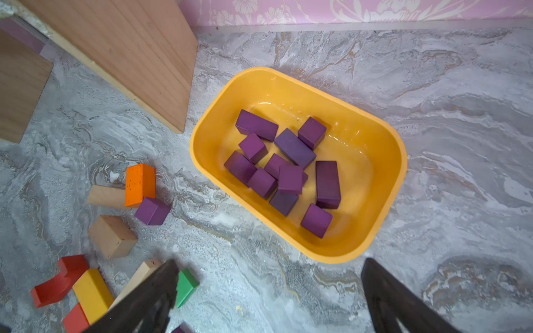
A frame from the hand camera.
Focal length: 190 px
If one sentence says the yellow-orange storage bin near (361, 142) is not left of centre and another says the yellow-orange storage bin near (361, 142) is not right of centre, which sentence is correct, the first or the second? the first
If the tan block near (112, 236) is handed over to where the purple cube near (250, 123) sits, which way does it travel in the image, right or left? right
If the purple brick near (291, 146) and the tan block near (112, 236) exchange spots in this image, where does the tan block near (112, 236) sit relative to the purple brick near (291, 146), right or left? right
